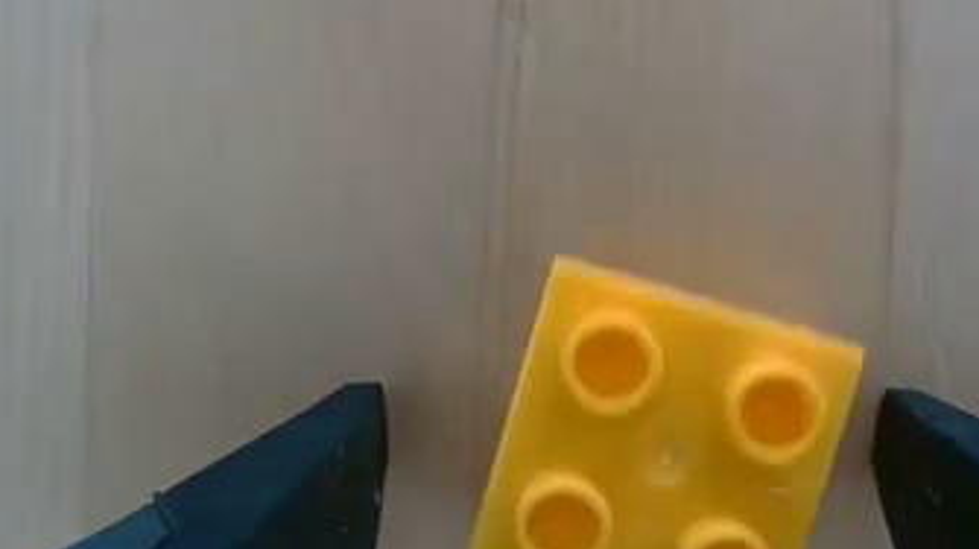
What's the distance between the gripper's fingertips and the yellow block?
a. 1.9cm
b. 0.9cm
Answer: a. 1.9cm
